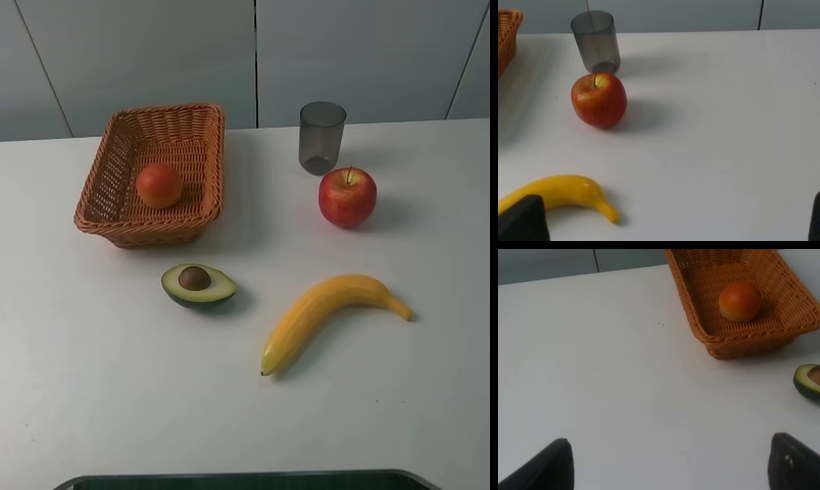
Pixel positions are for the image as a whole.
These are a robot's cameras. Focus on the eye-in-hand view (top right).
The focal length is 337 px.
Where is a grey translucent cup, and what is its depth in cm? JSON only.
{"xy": [596, 42], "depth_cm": 54.5}
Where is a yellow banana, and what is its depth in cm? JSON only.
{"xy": [555, 195], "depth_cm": 39.5}
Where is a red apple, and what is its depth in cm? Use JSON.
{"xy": [599, 100], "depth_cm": 46.1}
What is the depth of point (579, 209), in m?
0.417
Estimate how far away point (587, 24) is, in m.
0.580
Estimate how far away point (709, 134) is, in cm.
49.0
